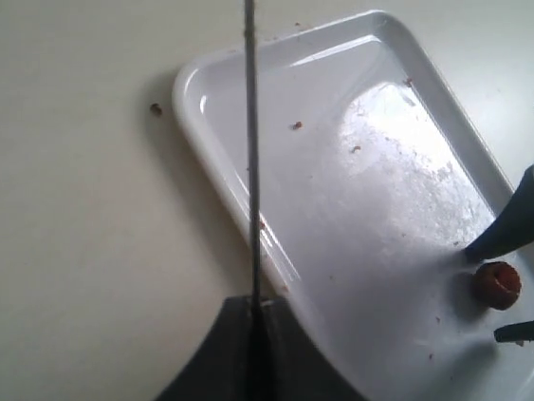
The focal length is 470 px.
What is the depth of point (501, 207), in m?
0.31
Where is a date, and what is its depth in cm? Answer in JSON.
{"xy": [498, 284], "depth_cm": 26.0}
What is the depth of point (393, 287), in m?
0.25
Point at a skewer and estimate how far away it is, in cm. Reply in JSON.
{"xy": [252, 151], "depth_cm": 23.4}
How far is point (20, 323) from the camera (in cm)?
17.0
